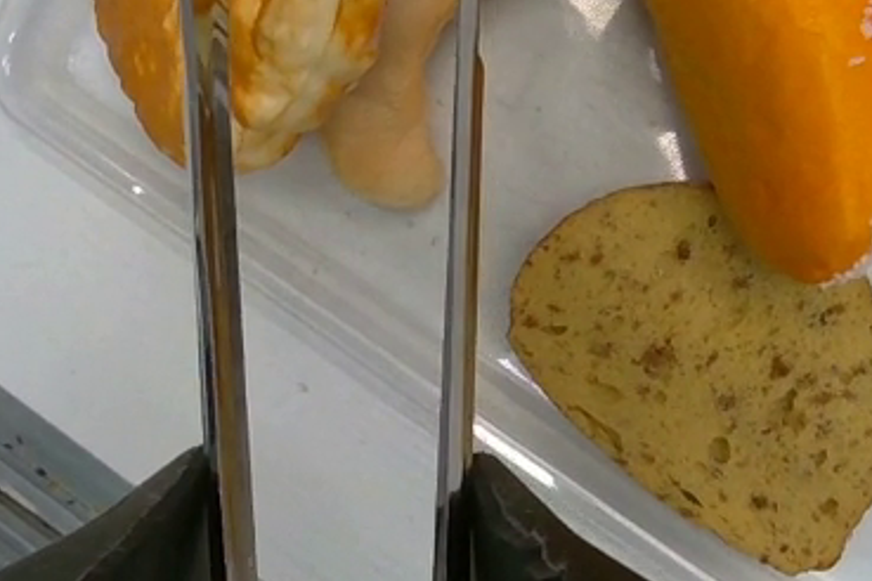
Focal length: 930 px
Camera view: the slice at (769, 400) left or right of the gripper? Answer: Right
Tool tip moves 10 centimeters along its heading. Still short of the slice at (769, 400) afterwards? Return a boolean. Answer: False
